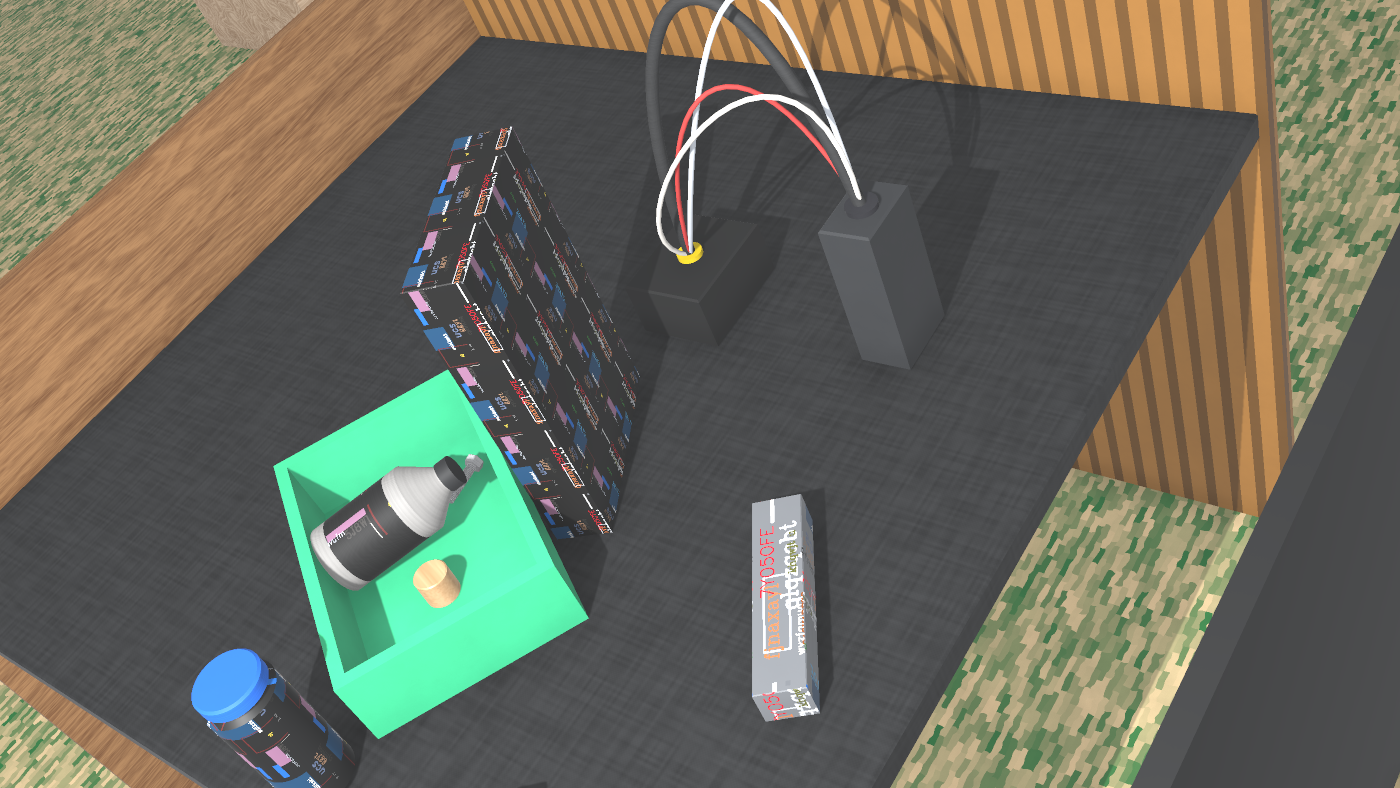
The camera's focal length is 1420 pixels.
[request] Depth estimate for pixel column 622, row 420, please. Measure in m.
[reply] approx. 1.32m
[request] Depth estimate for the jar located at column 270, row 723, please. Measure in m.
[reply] approx. 1.07m
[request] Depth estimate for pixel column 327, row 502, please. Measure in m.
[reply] approx. 1.38m
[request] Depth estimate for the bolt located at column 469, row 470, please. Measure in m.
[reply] approx. 1.35m
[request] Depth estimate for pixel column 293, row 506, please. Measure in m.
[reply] approx. 1.30m
